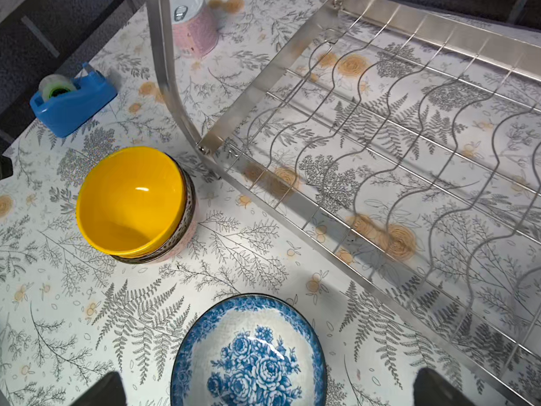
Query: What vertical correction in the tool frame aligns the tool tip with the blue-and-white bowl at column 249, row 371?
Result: Down 5.8 inches
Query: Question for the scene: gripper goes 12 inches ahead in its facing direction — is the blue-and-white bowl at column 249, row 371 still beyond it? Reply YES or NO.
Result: NO
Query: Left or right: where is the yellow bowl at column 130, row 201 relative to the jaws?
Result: Left
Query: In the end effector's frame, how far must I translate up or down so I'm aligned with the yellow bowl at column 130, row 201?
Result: Down 1.9 inches
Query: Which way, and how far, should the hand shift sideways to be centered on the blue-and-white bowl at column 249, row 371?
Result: Left 0.7 inches
